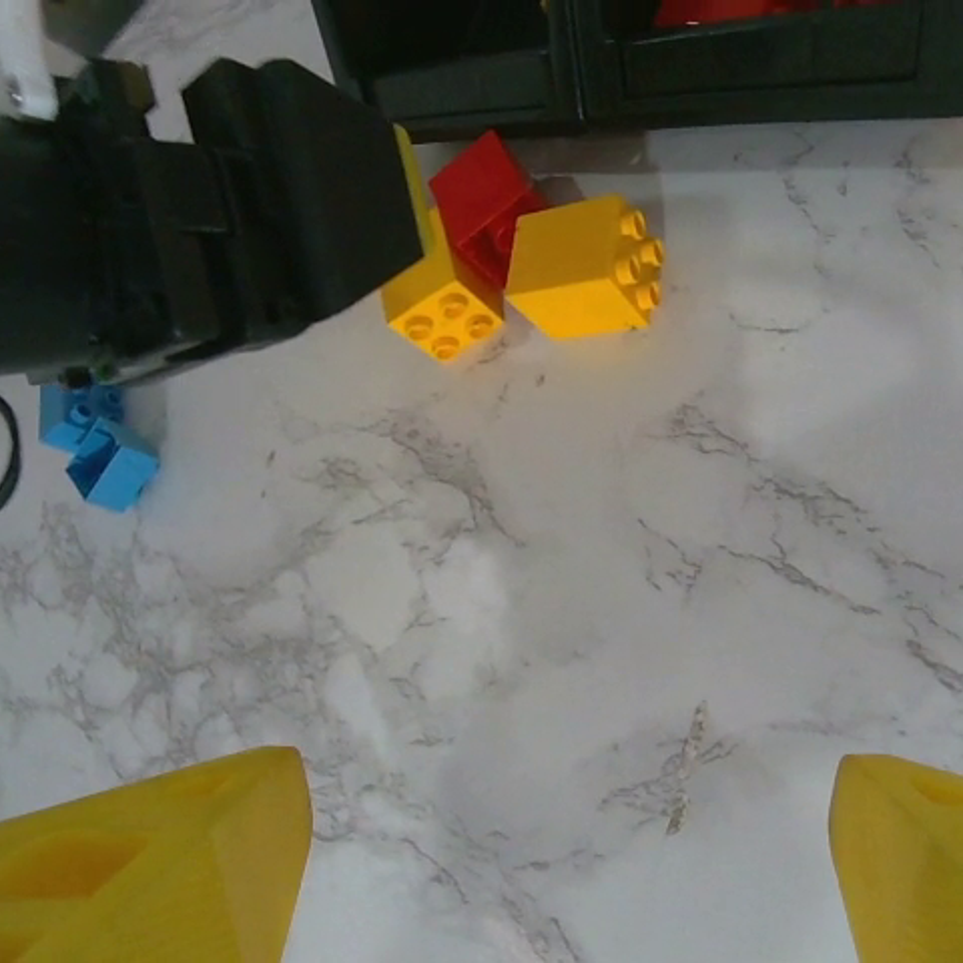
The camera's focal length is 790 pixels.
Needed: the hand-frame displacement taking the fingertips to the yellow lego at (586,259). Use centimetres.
right 0.4, then up 3.4, then forward 18.5
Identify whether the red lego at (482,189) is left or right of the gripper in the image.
left
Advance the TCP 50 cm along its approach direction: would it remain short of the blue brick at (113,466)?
No
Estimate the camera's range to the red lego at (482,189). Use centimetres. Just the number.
28.1
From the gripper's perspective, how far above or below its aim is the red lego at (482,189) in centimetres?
up 5.1
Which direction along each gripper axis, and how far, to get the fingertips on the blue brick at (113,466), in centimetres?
left 21.0, then down 6.9, then forward 25.8
